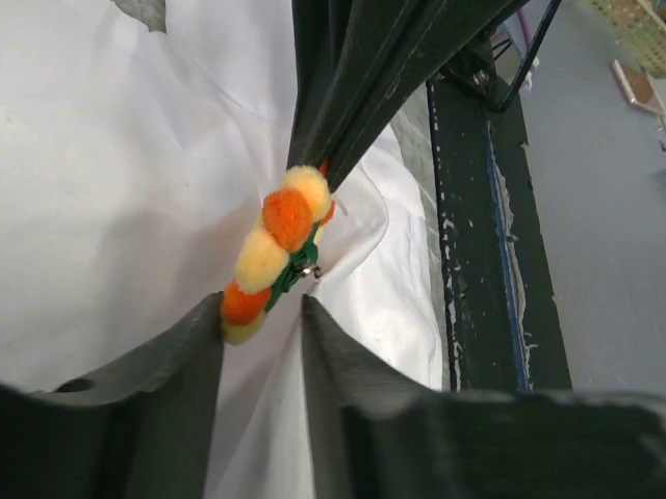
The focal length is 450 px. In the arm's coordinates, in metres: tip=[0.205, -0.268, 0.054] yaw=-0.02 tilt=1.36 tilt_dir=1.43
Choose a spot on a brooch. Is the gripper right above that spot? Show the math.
Brooch: at (270, 256)
Where the gripper would land: (262, 304)
Error right in the picture ~ -0.015 m
Error up in the picture ~ 0.002 m
Picture right, in the arm's axes = (cos(yaw), sin(yaw)) = (cos(-0.02), sin(-0.02)) = (1.000, -0.020)
Picture up, in the arm's axes = (-sin(yaw), cos(yaw)) = (0.020, 1.000)
Move = error right * picture right + error up * picture up = -0.015 * (1.000, -0.020) + 0.002 * (0.020, 1.000) = (-0.015, 0.002) m
Goal = tip + move = (0.205, -0.268) + (-0.015, 0.002) = (0.190, -0.266) m
Distance to move = sqrt((-0.015)**2 + 0.002**2) = 0.015 m
Lined up (within 0.02 m)? 0.015 < 0.02, so yes
